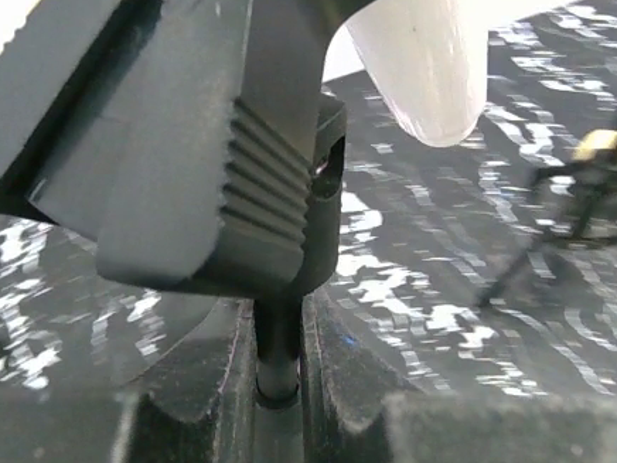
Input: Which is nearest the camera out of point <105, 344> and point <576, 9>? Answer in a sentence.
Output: Point <105, 344> is closer.
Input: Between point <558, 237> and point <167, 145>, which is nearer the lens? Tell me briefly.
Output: Closer: point <167, 145>
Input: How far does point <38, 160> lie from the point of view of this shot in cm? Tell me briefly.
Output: About 8.1 cm.
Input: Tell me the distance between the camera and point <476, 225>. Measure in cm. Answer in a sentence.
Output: The depth is 47.5 cm.
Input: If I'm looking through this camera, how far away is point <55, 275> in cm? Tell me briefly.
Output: 44.4 cm or so.
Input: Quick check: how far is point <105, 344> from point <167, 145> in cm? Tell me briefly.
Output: 36.9 cm
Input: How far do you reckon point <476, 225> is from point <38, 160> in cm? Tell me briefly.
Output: Roughly 43.3 cm.
